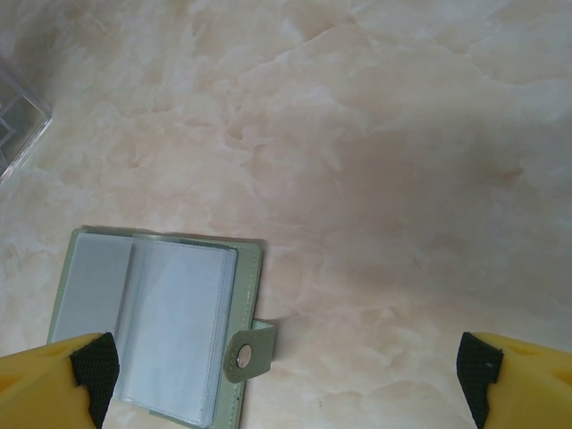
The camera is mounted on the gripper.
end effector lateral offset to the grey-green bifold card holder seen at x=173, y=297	6.7 cm to the left
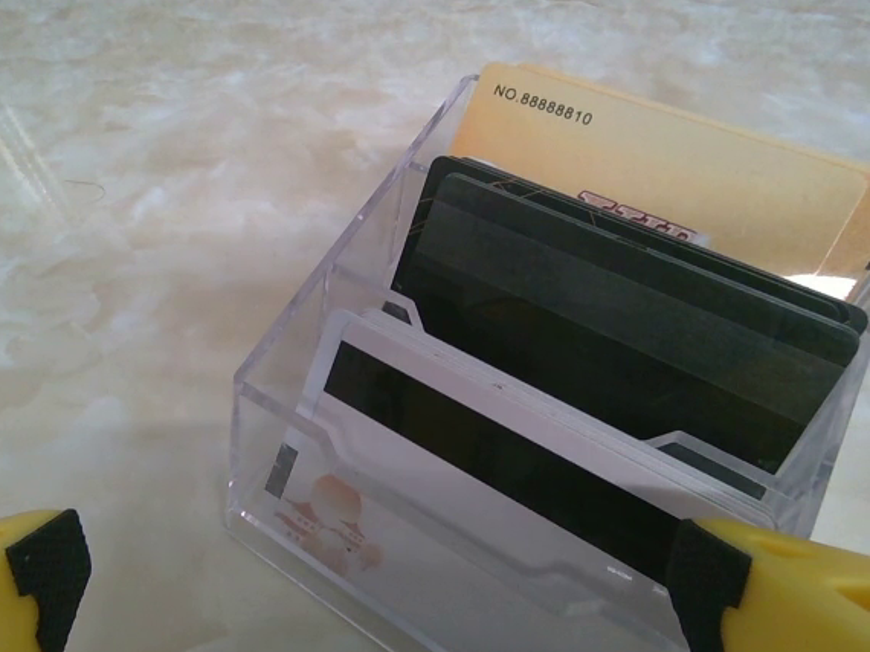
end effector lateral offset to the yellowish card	8.4 cm to the right
